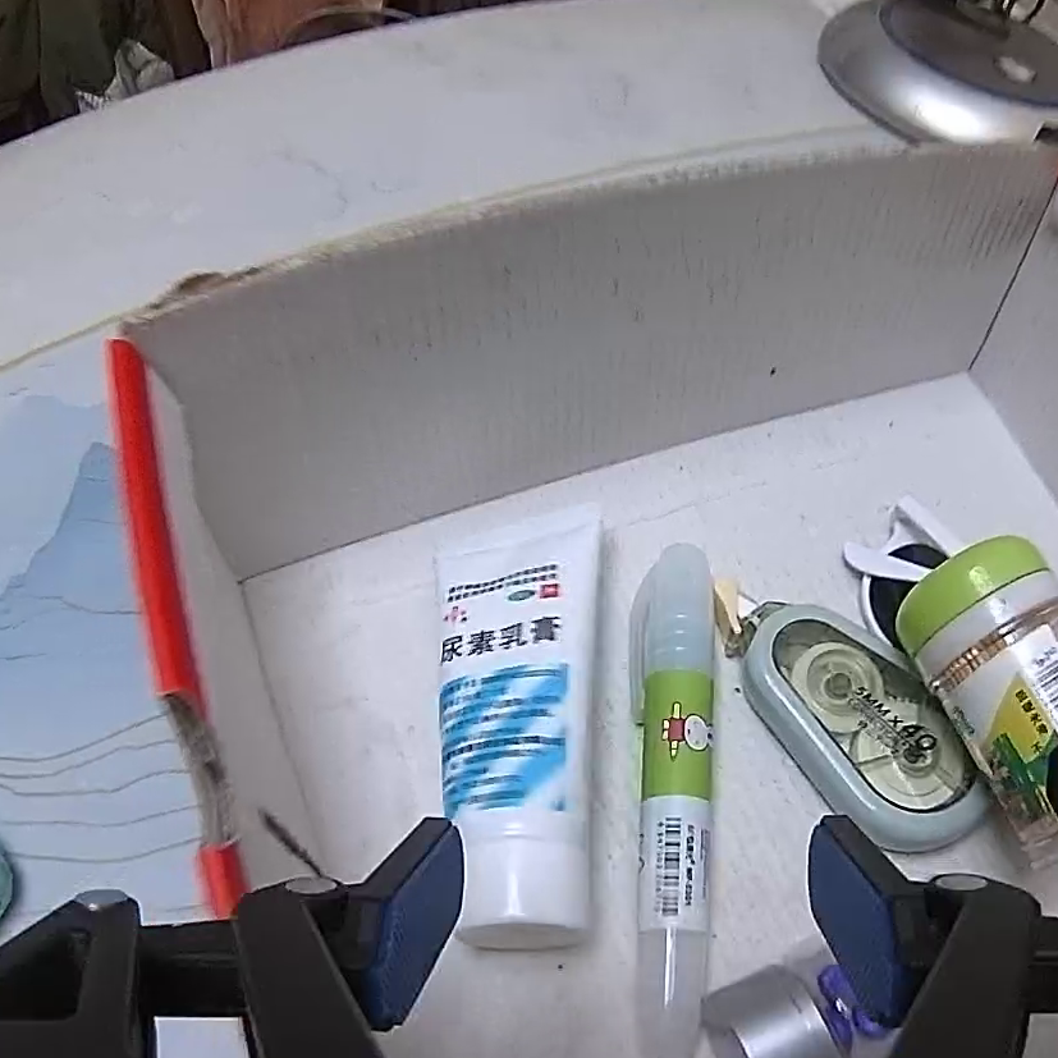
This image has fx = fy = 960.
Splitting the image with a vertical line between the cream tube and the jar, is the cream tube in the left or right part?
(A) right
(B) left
B
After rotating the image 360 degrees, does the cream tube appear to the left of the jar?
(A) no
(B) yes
B
